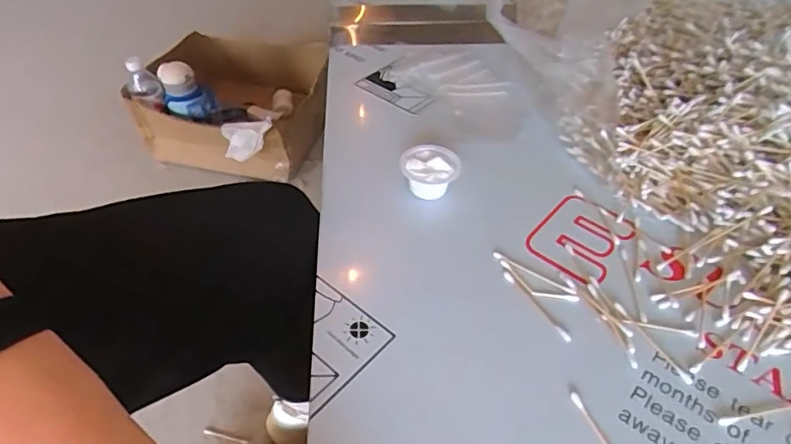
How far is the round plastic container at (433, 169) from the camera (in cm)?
48.0
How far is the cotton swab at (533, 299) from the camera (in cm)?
39.7
